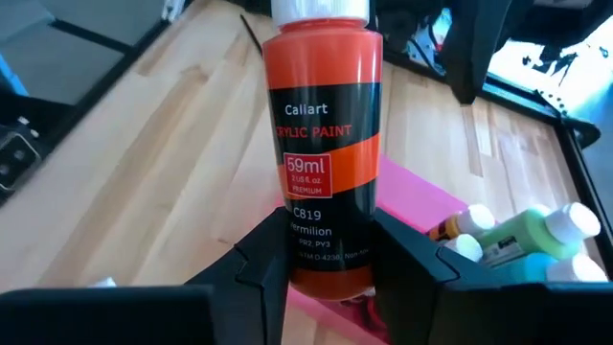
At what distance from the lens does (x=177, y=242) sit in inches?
12.35

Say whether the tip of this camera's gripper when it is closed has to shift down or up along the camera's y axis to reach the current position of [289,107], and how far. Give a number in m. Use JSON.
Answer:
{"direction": "up", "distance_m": 0.035}

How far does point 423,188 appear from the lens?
0.36 m

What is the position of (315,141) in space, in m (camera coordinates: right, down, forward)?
(0.003, -0.007, 0.079)

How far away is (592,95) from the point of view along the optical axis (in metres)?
2.48

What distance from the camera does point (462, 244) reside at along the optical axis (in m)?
0.28

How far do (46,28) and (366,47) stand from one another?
0.53 meters

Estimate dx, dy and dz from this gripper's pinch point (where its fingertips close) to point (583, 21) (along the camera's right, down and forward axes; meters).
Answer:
(0.134, -0.095, 0.050)

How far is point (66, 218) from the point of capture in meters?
0.30

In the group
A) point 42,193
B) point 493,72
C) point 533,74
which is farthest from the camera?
point 533,74

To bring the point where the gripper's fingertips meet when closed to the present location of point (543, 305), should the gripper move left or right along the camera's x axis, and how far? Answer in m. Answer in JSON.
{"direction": "right", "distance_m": 0.018}

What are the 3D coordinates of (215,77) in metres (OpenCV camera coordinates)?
(-0.130, -0.136, 0.452)

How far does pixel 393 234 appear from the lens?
8.1 cm

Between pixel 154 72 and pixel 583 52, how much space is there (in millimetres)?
3901

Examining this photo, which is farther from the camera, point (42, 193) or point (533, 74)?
point (533, 74)

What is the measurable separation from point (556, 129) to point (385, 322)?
713 millimetres

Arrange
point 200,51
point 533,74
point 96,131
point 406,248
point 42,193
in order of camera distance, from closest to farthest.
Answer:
point 406,248, point 42,193, point 96,131, point 200,51, point 533,74

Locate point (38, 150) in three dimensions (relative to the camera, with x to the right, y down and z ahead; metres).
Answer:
(-0.266, -0.020, 0.309)

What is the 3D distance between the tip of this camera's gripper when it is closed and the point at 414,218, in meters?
0.33

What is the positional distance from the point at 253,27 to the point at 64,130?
13.16 inches

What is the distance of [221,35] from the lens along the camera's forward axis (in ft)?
1.66

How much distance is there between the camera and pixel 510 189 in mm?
483

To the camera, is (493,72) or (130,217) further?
(493,72)

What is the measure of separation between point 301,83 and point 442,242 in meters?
0.30

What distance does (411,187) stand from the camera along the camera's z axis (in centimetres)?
37.0

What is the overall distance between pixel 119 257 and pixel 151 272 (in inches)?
1.35

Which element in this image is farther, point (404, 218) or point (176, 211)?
point (404, 218)
